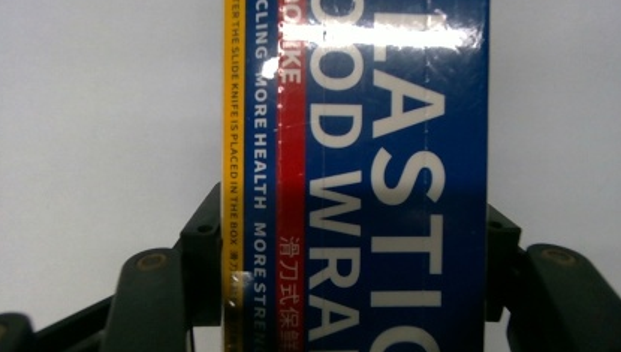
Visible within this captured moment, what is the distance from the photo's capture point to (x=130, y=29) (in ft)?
0.393

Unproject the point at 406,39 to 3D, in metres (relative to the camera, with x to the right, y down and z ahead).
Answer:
(0.019, -0.027, 0.064)

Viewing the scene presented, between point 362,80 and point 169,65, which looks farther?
point 169,65

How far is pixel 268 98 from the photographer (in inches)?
2.54

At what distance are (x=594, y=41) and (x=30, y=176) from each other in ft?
0.731

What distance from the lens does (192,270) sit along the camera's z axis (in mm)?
72

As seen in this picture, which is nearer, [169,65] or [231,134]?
[231,134]

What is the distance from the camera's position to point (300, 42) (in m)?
0.064

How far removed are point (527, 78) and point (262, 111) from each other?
0.116 m

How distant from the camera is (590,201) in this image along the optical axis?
13.0 cm

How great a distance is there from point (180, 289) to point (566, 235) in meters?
0.145

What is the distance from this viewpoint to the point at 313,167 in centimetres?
6.5

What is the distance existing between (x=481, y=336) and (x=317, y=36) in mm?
69

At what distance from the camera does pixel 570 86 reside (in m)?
0.127

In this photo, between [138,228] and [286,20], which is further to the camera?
[138,228]

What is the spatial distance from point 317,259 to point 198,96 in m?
0.084

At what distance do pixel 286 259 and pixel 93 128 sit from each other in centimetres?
10.1

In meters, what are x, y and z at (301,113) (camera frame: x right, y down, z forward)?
(-0.002, -0.012, 0.065)

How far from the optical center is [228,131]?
6.5cm

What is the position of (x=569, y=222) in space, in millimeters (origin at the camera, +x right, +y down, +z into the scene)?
(104, 19, 131)

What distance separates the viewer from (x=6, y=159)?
12.1 cm
